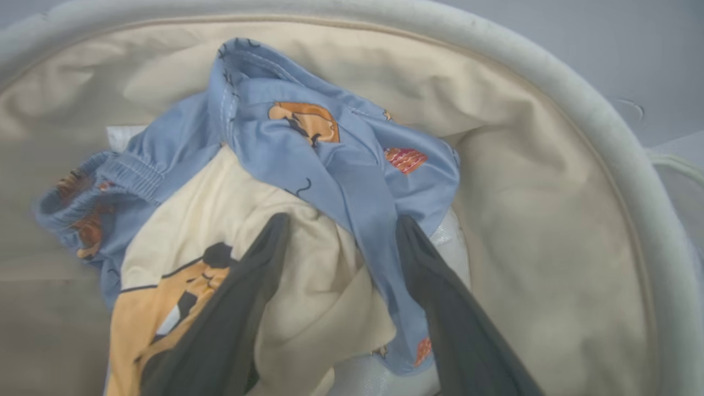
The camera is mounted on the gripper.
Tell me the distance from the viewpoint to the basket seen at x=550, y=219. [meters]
0.126 meters
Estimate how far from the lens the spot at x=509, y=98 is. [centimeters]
12.0 centimeters
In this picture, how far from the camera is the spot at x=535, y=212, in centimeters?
13.2 centimeters
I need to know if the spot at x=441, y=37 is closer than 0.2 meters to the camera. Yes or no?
Yes
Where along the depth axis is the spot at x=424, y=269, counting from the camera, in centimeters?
7.9 centimeters
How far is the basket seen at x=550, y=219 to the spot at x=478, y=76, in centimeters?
7.5 centimeters
